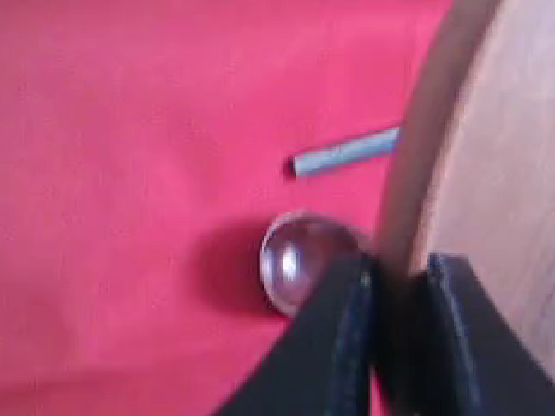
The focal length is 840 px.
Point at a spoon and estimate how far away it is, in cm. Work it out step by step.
Location: (302, 242)
Endpoints: (262, 286), (333, 221)
Span in the image = sqrt((333 - 262)^2 + (286 - 221)^2) = 96 px
Physical span: about 4.1 cm
Distance = focal length * physical span / span in the image = 840 * 4.1 / 96 = 35.9 cm
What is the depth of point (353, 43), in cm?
40.7
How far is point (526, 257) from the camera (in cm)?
15.2
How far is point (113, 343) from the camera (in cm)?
32.0
